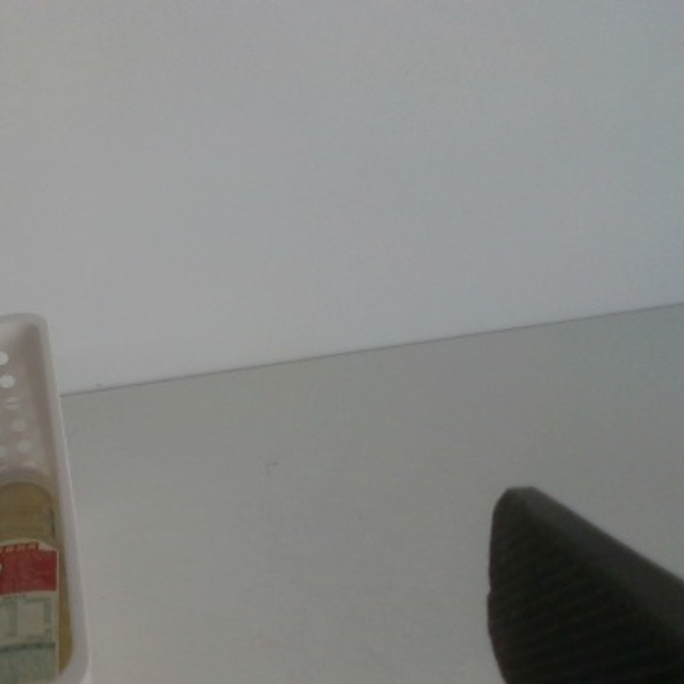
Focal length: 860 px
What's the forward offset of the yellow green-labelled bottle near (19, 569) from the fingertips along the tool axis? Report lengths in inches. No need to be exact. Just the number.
10
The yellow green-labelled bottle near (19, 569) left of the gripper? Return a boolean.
true
